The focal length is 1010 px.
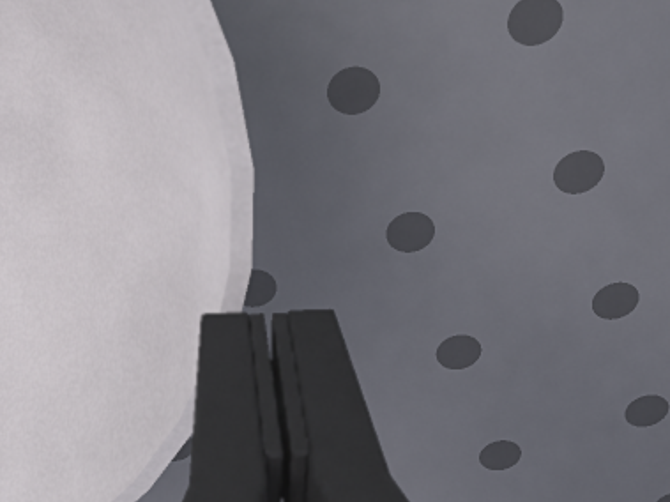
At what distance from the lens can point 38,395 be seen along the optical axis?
0.183m

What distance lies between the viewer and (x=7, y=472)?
0.592ft

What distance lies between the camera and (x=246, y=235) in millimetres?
136

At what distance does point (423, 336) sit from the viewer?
0.234 meters

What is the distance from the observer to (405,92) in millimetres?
198

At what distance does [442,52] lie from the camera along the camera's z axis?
194mm

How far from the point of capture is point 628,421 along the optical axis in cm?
25.5

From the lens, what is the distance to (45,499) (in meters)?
0.173
